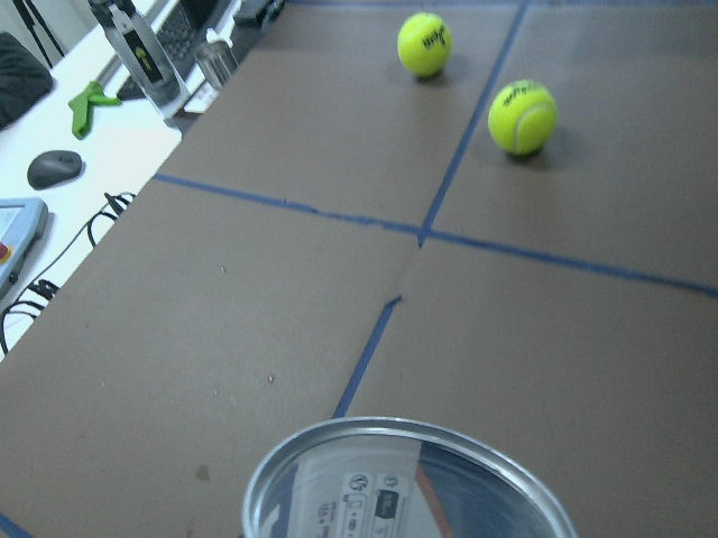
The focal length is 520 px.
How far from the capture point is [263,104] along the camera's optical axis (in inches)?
29.42

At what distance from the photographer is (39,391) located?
0.541m

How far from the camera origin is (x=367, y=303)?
1.651 feet

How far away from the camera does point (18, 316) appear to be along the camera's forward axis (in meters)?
0.730

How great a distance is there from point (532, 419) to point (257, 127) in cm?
52.3

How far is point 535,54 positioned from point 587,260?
12.86 inches

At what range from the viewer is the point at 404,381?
44.7cm

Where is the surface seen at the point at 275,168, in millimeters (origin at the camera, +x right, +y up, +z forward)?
(-106, 130, 658)

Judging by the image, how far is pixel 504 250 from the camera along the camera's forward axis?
0.502m

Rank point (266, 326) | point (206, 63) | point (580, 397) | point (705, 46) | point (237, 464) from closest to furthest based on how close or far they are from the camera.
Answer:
1. point (580, 397)
2. point (237, 464)
3. point (266, 326)
4. point (705, 46)
5. point (206, 63)

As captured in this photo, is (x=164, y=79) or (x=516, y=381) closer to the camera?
(x=516, y=381)

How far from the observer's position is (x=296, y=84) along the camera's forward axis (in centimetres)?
75.4

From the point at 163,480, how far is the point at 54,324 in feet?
0.849

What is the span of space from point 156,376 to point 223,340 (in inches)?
2.92

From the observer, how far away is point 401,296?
498 millimetres

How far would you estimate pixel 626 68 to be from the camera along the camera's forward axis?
603 mm

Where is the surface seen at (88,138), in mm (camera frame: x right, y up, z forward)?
(-530, 261, 1016)

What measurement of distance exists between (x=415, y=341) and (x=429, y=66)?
0.376 metres

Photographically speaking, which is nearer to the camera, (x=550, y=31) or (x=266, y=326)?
(x=266, y=326)

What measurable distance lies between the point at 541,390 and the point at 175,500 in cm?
31.4

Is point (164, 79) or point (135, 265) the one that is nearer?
point (135, 265)

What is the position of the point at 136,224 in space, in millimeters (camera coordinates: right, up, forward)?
(-282, 60, 660)

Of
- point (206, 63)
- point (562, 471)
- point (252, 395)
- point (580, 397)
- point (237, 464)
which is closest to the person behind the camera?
point (562, 471)
